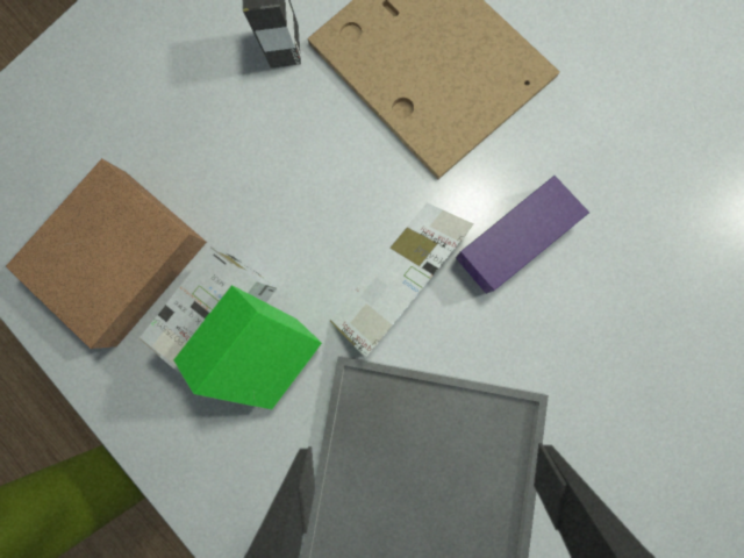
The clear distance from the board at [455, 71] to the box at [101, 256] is 7 inches.
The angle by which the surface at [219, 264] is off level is 1°.
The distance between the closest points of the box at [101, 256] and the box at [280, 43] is 6 inches.
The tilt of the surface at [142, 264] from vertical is 90°.
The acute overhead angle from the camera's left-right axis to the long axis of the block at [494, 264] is 39°.
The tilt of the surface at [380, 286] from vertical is 54°.
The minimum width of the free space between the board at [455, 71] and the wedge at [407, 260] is 1 inch.
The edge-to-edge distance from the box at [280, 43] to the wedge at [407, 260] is 7 inches.
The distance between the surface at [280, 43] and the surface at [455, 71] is 6 inches.
